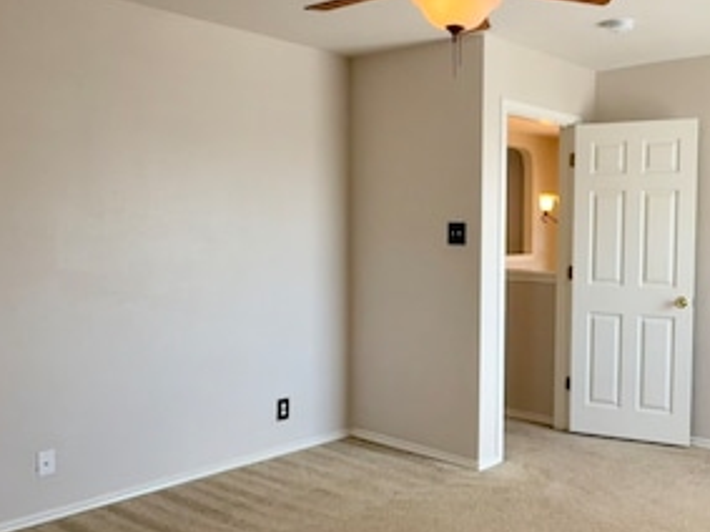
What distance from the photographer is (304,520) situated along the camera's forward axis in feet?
11.9

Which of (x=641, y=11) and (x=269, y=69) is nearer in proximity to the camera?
(x=641, y=11)

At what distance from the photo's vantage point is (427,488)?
3985mm

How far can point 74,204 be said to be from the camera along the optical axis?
12.5 ft

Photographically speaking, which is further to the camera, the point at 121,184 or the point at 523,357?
the point at 523,357

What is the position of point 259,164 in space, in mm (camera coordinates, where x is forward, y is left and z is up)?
(4480, 519, 586)

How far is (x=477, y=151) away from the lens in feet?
13.7

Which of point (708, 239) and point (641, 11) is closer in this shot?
point (641, 11)

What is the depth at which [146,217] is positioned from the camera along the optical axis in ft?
13.3

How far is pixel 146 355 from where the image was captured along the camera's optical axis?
409 cm

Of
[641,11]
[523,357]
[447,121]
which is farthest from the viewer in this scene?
[523,357]

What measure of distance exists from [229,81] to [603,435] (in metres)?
3.13

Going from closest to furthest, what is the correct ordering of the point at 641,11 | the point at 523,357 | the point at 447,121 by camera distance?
1. the point at 641,11
2. the point at 447,121
3. the point at 523,357

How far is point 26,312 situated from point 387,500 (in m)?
1.90

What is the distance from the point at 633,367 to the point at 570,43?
2023 mm

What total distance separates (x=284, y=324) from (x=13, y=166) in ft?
5.59

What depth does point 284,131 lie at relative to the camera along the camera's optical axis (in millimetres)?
4582

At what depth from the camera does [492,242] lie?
4223 millimetres

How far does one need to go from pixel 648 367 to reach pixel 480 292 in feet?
4.13

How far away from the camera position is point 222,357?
439 cm

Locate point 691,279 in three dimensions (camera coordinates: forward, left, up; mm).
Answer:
(4373, -2049, -85)

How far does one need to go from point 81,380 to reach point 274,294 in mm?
1163

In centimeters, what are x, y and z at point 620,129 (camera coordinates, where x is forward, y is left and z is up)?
(459, -169, 87)
